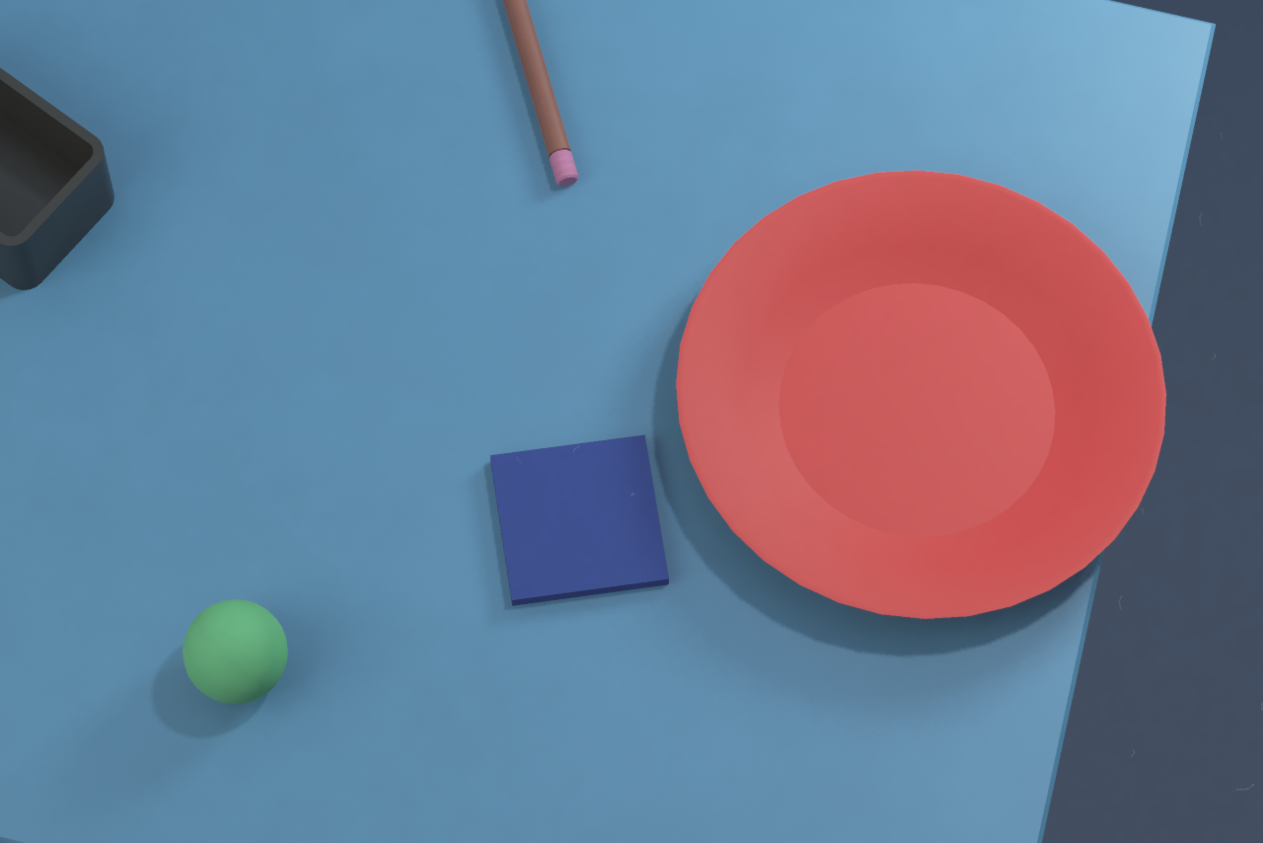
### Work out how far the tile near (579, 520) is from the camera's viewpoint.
approx. 158 centimeters

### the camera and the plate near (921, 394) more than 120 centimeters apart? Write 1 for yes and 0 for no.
1

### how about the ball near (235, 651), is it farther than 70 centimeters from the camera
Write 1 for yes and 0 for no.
1

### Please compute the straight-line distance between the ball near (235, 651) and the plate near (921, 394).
approx. 32 centimeters

